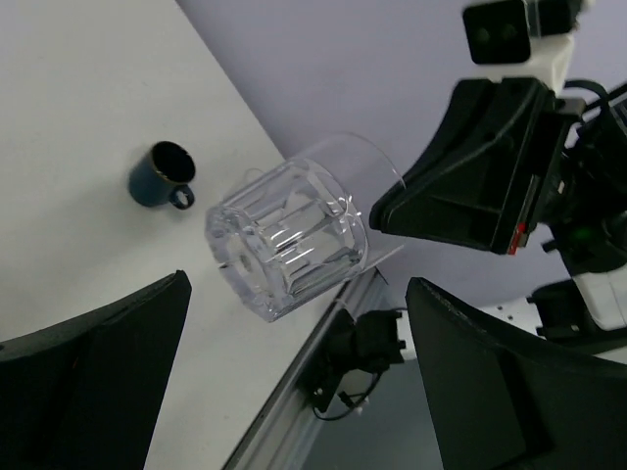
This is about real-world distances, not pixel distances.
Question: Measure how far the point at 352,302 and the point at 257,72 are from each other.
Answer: ~20.2 inches

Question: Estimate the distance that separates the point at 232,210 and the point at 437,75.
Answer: ~23.5 inches

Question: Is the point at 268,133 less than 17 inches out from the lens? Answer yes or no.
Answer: No

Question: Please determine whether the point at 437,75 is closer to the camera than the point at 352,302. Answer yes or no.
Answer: Yes

